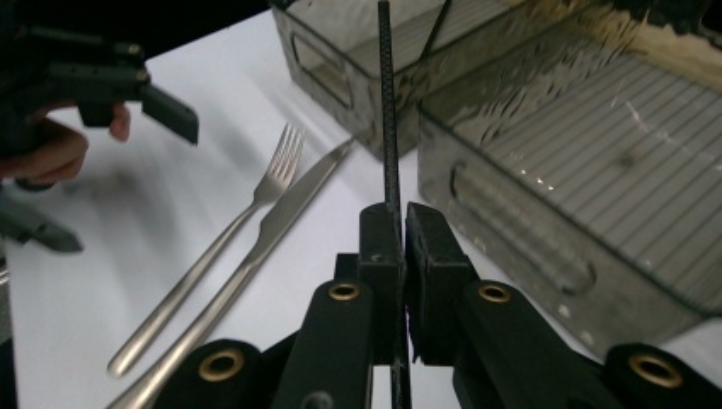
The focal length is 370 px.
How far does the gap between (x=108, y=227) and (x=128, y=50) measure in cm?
12.9

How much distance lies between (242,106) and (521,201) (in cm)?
26.6

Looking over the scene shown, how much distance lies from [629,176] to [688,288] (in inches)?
3.15

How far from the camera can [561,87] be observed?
295 mm

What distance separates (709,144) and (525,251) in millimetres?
186

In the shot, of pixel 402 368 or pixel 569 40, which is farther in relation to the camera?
pixel 569 40

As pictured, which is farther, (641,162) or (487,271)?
(641,162)

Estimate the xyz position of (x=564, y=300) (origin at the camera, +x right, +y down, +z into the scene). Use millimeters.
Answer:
(100, 47, 181)

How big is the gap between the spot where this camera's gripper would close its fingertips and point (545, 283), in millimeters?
118

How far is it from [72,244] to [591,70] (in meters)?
0.381

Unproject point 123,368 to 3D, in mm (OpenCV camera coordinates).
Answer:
(-135, 94, 209)

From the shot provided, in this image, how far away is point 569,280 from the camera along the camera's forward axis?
0.559 ft

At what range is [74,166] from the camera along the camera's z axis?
249mm

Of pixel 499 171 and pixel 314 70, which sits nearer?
pixel 499 171

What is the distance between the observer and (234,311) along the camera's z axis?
0.224 m

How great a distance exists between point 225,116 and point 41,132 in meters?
0.134

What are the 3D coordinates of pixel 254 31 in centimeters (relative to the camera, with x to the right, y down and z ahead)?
(-12.0, -19.6, 41.8)

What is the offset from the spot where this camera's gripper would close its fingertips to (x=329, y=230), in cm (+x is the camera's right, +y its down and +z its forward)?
(-3.0, 1.1, 13.7)

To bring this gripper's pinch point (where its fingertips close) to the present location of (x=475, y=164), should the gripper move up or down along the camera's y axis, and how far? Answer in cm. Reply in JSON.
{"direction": "up", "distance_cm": 2.6}

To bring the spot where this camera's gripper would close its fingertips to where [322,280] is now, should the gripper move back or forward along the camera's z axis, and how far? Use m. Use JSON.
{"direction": "forward", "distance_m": 0.116}

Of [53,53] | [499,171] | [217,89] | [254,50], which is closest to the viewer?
[499,171]

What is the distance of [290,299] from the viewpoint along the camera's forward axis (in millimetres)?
225

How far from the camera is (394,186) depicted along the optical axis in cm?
10.4

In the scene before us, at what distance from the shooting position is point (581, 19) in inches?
9.90

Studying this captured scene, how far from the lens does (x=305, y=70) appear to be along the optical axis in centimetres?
30.6

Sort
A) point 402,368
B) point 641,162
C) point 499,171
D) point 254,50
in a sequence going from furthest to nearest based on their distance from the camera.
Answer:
1. point 254,50
2. point 641,162
3. point 499,171
4. point 402,368

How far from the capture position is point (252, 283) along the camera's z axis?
233mm
